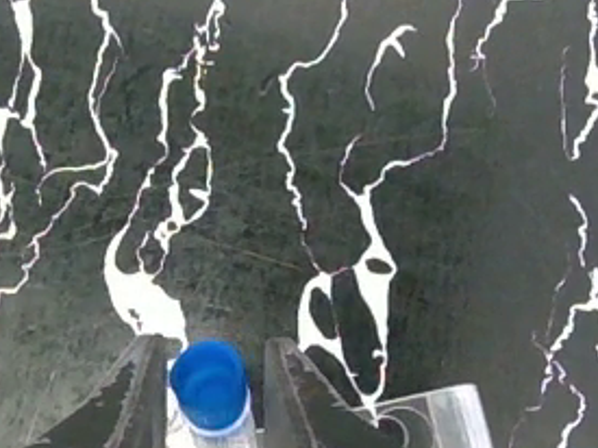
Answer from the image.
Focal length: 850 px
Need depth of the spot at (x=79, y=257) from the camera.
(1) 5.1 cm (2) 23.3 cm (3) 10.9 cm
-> 2
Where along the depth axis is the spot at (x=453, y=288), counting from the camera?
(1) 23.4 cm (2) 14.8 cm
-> 1
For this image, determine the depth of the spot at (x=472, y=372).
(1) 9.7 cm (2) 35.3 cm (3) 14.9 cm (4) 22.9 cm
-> 4
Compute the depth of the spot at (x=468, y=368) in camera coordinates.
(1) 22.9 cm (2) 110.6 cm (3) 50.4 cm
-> 1
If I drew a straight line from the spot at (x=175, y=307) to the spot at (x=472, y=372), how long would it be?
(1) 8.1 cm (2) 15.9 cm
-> 1
